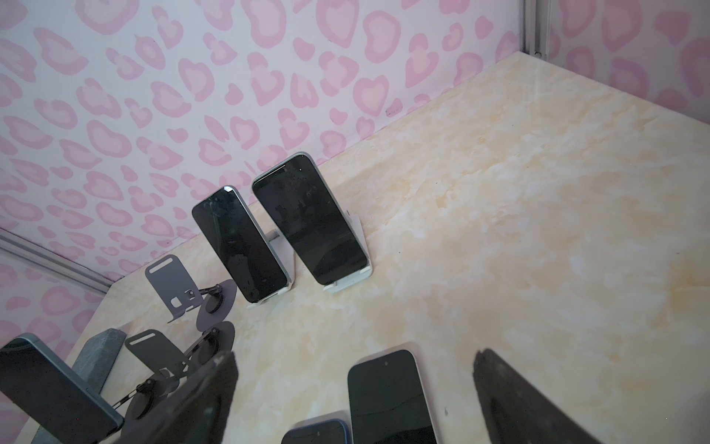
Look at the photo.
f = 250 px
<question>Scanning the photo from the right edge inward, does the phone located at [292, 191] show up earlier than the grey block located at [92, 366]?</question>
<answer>yes</answer>
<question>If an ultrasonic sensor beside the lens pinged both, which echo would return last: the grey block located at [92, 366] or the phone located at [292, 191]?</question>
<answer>the grey block</answer>
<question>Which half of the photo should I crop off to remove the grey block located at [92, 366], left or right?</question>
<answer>left</answer>
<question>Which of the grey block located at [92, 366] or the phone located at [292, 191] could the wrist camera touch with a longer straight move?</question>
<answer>the grey block</answer>
